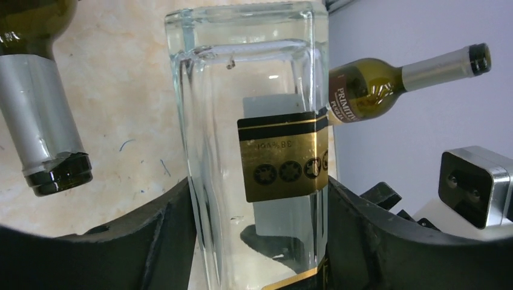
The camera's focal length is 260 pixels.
Input: Planning a pinch grasp: is the black cap seen at (480, 57) narrower than the 3 centimeters finger gap? (Y/N)
Output: Y
